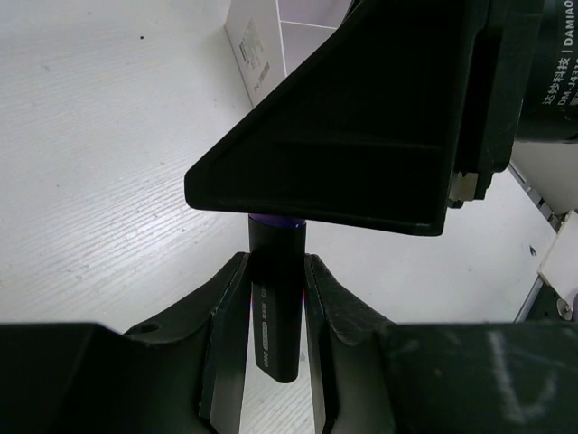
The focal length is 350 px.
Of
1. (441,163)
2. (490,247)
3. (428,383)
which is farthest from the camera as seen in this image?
(490,247)

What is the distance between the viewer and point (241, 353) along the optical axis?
115mm

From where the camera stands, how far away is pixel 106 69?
31.8 centimetres

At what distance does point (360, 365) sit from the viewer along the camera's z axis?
0.043m

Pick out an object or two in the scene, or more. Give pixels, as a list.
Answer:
- purple cap (278, 220)

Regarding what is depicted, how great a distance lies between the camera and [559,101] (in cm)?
11.2

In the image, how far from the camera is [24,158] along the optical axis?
0.864 feet

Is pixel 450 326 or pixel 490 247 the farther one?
pixel 490 247

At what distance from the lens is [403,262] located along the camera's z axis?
39.3 cm

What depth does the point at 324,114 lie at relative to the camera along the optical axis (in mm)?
103

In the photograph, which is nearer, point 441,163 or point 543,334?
point 543,334

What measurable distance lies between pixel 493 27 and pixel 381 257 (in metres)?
0.306

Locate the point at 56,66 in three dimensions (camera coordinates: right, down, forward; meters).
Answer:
(-0.201, -0.133, 0.299)

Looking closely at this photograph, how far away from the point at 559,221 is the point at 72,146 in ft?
2.328

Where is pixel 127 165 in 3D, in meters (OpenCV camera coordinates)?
(-0.138, -0.047, 0.296)

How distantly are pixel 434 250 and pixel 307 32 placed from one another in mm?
279

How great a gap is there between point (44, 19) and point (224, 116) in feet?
0.569

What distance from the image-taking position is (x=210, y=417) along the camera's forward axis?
0.075 meters
